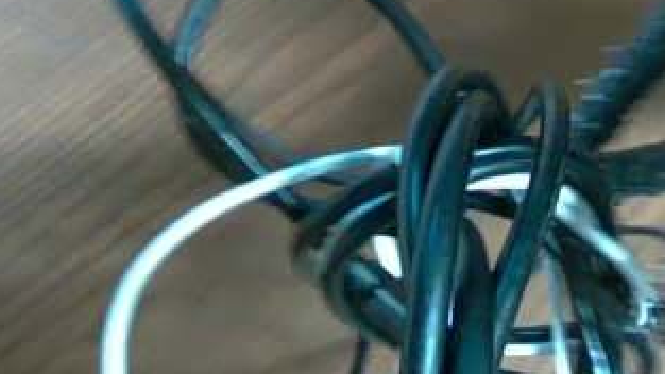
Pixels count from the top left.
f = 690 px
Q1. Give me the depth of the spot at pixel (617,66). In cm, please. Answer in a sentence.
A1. That's 14.8 cm.

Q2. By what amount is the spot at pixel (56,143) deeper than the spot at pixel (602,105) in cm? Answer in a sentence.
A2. I'd say 22.9 cm.

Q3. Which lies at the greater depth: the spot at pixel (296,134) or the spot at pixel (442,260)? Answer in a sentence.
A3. The spot at pixel (296,134) lies farther out.

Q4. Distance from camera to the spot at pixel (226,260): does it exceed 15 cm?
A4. Yep

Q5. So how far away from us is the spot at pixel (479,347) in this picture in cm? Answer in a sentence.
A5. It's about 8.4 cm away.

